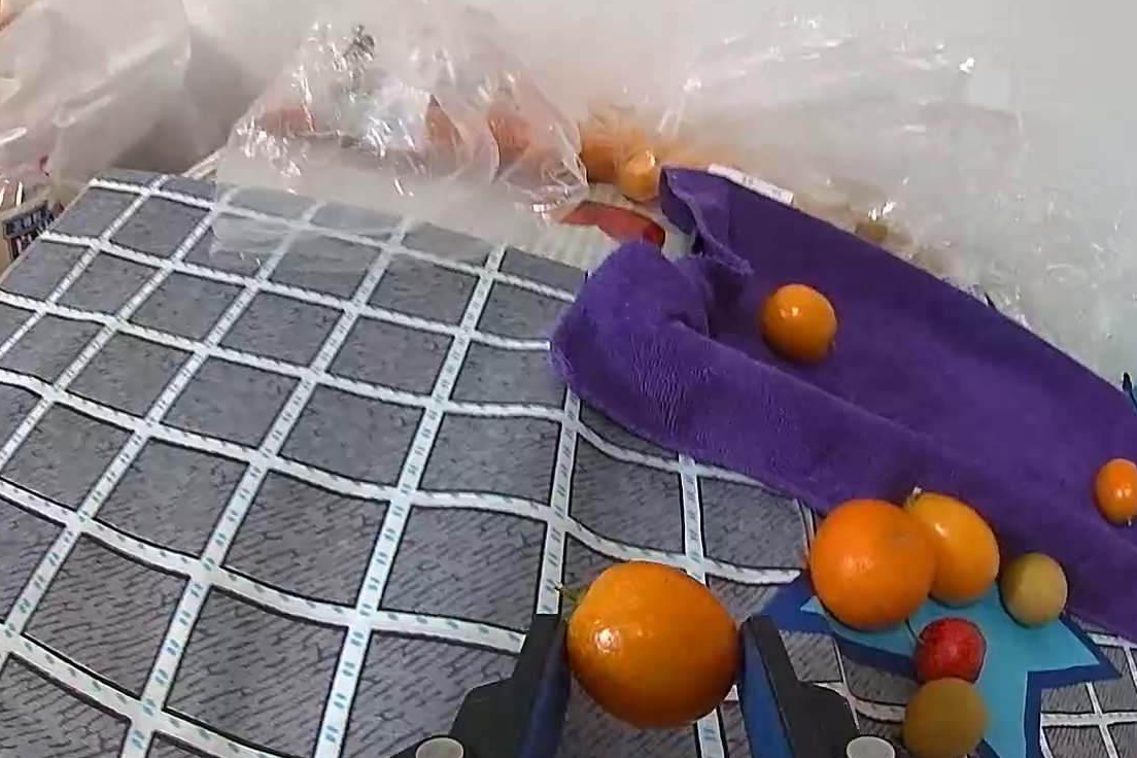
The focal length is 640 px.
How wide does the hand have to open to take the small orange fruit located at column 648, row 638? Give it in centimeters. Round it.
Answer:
Around 3 cm across.
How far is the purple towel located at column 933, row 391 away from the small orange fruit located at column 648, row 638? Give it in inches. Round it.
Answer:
About 10 in.
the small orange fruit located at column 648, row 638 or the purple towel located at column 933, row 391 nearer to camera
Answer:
the small orange fruit
